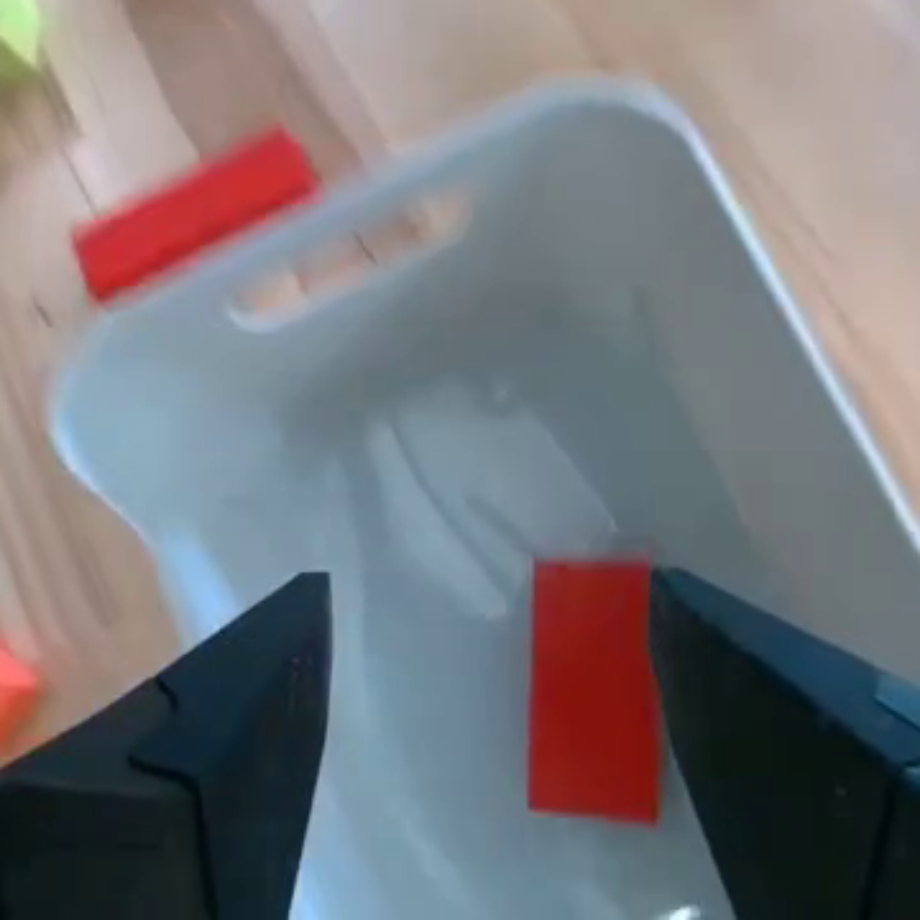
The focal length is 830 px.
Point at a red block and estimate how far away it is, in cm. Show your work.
Position in the image: (596, 691)
Edge pixels: (595, 560), (595, 816)
Size in the image = 816 − 560 = 256 px
Real size ≈ 6.1 cm
Depth = focal length × real size ÷ size in the image = 830 × 6.1 ÷ 256 = 19.8 cm
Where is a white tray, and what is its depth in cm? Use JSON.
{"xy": [788, 412], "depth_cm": 16.2}
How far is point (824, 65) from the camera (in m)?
0.227
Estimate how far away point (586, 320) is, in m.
0.225
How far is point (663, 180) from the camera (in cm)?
16.4
